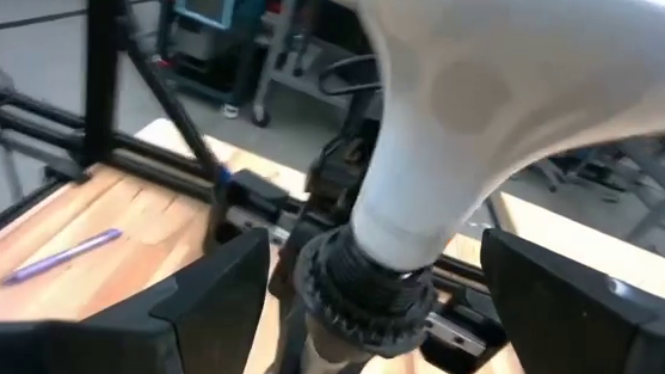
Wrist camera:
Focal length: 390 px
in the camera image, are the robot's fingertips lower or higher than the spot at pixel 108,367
The robot's fingertips are higher in the camera image.
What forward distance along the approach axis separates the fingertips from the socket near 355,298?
The socket near 355,298 is 1.2 cm ahead.
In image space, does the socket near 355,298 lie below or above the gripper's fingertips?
The socket near 355,298 appears below the gripper's fingertips in the picture.
